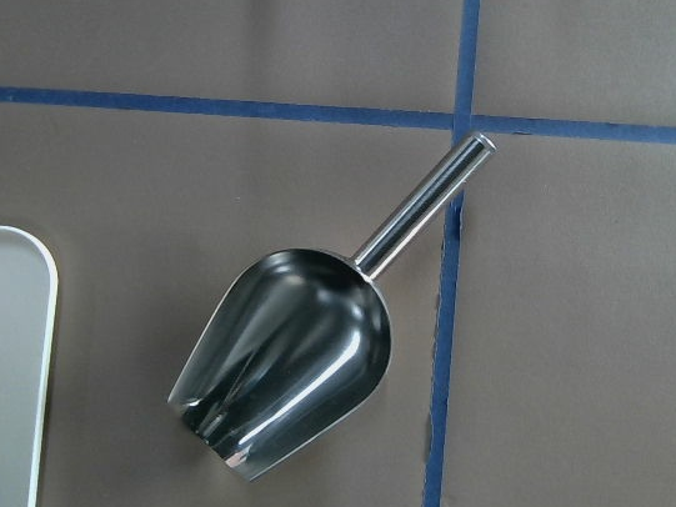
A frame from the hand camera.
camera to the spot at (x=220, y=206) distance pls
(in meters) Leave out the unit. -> 0.364
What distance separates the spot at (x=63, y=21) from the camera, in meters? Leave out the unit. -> 0.372
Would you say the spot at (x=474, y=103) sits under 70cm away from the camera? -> yes
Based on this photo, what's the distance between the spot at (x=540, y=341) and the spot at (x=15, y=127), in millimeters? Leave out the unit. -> 358
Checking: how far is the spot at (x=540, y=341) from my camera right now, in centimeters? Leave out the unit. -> 35.1
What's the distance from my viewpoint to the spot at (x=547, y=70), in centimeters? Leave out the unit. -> 35.4
